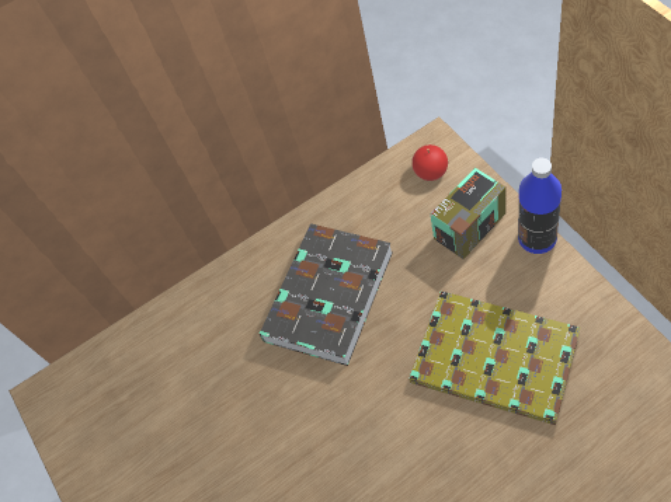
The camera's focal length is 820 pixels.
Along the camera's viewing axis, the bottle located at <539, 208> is 1.27 meters out.
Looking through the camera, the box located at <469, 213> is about 1.36 meters away.
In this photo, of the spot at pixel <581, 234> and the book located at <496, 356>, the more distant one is the spot at pixel <581, 234>.
